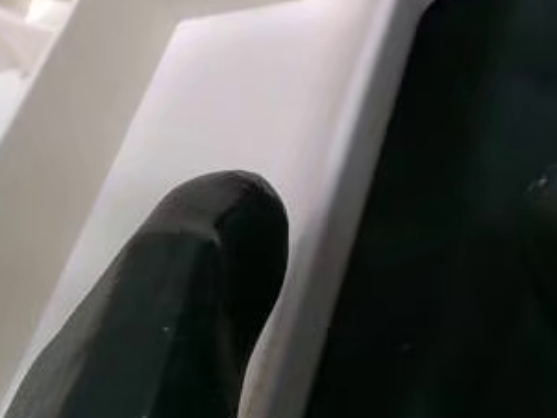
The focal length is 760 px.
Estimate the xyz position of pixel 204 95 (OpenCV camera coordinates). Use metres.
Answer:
(-0.016, -0.026, 0.174)

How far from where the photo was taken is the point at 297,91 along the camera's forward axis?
0.540 feet

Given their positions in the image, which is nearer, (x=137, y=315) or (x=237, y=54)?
(x=137, y=315)

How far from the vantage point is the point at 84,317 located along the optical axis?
71 millimetres

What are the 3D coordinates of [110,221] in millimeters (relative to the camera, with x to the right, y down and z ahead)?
(-34, 2, 162)

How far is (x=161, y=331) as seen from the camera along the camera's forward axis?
0.066m

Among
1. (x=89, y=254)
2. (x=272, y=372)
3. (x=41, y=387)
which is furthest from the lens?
(x=89, y=254)

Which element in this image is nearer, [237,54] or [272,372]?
[272,372]

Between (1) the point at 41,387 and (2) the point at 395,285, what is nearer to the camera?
(1) the point at 41,387

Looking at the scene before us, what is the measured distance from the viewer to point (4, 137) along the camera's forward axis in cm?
14.4

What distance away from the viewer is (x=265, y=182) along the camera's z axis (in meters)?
0.113

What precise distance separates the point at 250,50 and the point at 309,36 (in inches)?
0.58

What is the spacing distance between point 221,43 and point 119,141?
3.3cm

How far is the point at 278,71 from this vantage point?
0.170 meters

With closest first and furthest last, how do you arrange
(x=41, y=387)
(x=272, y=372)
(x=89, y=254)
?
(x=41, y=387) → (x=272, y=372) → (x=89, y=254)

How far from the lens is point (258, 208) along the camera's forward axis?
9.4cm

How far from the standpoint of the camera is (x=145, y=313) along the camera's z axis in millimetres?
67

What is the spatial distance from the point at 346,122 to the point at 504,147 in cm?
3.2

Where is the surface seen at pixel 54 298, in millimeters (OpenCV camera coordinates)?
(-43, 17, 154)

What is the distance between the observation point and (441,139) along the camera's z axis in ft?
0.478

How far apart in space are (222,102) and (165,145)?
1.6 cm

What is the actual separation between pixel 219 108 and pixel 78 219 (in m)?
0.039

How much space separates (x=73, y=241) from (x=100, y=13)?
4.9 cm
